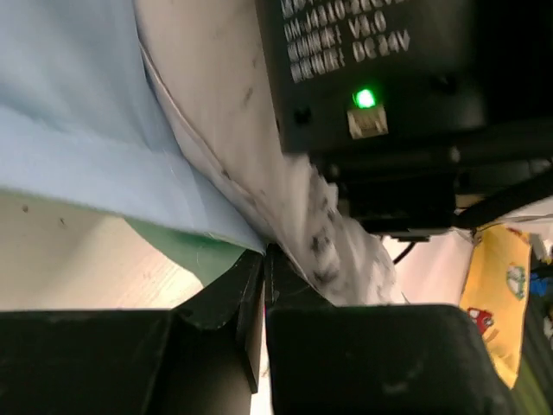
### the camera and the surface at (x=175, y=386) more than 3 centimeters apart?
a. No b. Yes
b

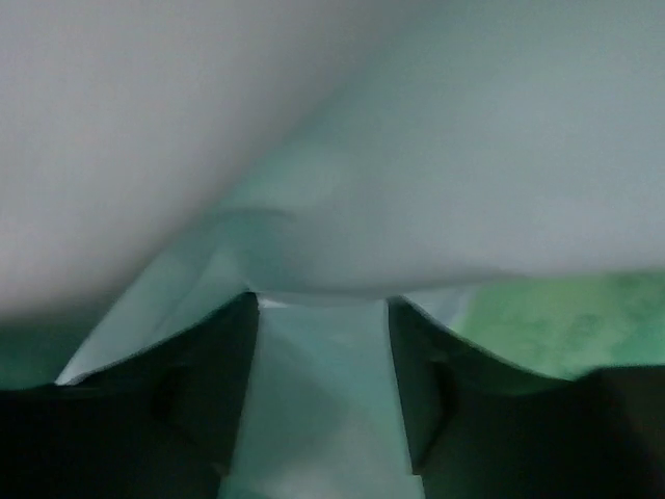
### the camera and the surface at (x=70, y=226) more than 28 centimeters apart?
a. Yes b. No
b

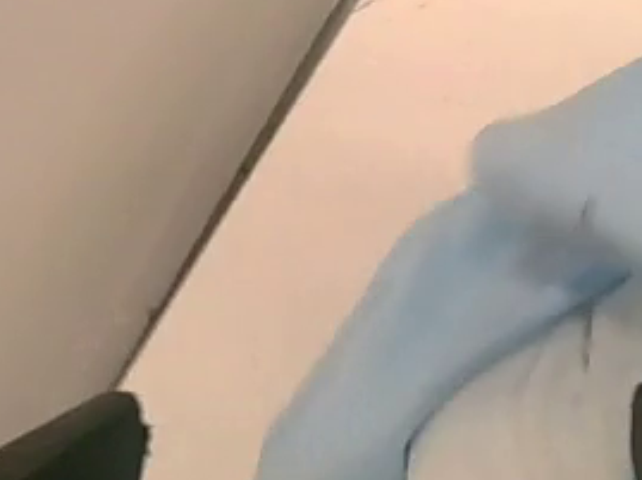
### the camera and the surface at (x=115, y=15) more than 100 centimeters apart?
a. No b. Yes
a

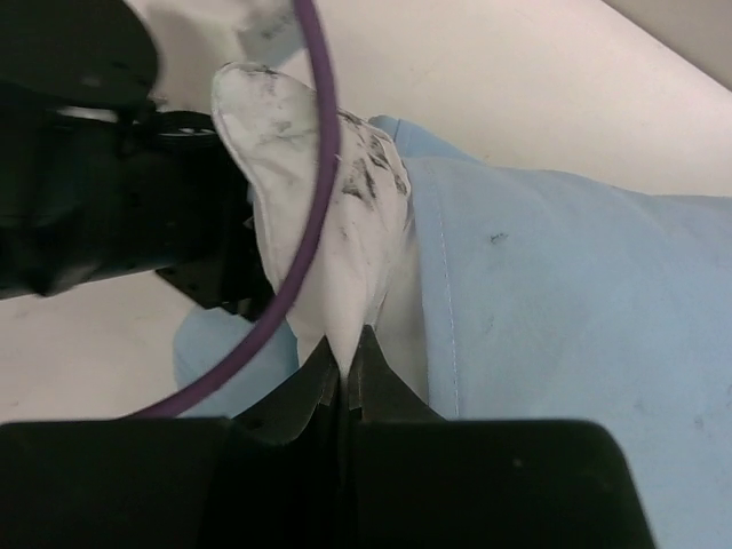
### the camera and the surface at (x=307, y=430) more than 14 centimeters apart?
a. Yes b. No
b

